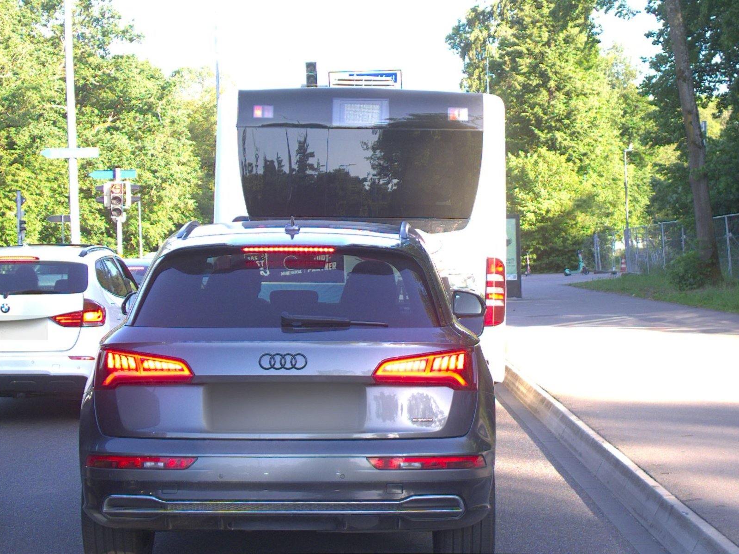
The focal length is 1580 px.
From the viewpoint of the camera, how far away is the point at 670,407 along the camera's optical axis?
13149mm

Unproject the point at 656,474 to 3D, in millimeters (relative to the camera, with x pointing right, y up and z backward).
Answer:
(1725, -1178, -9506)

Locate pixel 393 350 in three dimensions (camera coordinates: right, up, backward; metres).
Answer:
(0.10, -0.31, -6.65)

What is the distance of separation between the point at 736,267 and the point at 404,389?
40.7 meters

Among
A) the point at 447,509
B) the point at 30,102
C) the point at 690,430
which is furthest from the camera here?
the point at 30,102

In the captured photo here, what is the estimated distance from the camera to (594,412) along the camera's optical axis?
1304cm

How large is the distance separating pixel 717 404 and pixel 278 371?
7559mm

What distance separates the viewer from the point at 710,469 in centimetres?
958

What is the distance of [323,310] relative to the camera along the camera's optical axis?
6.64m

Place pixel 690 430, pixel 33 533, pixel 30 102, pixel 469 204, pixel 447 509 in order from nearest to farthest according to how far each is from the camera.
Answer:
pixel 447 509 < pixel 33 533 < pixel 690 430 < pixel 469 204 < pixel 30 102

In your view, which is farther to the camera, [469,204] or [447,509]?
[469,204]

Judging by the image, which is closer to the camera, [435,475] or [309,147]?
[435,475]

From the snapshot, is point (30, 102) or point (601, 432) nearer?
point (601, 432)

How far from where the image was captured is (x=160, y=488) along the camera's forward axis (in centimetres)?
647

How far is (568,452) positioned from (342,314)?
5.23m

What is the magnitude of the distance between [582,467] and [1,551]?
4.51 m

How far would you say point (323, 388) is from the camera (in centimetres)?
655

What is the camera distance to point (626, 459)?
1028 centimetres

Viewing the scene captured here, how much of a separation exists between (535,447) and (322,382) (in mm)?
5902

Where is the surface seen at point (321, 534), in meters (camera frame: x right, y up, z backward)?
(-0.20, -1.07, -6.62)

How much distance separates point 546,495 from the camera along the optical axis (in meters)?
9.89

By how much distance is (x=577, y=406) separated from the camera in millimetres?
13580

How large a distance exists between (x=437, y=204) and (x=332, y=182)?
898mm
